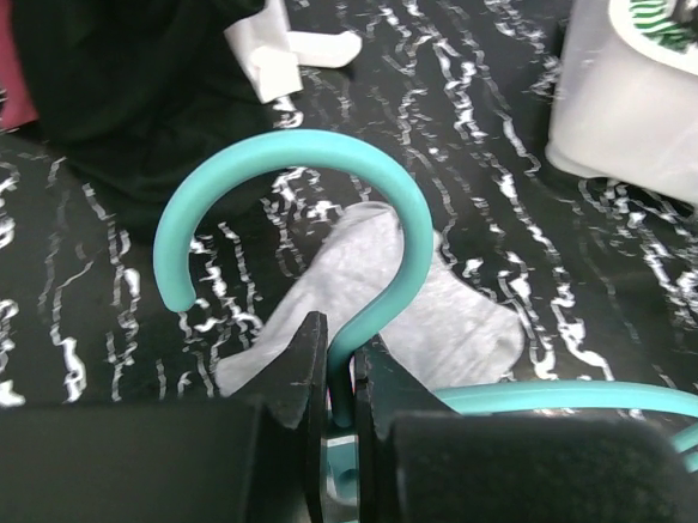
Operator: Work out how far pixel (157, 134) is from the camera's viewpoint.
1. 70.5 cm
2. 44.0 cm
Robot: 2.
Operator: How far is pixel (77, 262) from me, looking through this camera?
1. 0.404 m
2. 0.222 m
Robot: 1.
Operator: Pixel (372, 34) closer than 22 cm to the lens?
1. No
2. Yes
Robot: 1.
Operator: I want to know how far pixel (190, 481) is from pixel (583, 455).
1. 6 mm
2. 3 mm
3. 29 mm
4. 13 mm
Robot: 3.
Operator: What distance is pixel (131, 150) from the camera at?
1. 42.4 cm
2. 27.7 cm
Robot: 1.
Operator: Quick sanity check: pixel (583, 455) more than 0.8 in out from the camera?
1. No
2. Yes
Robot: 2.
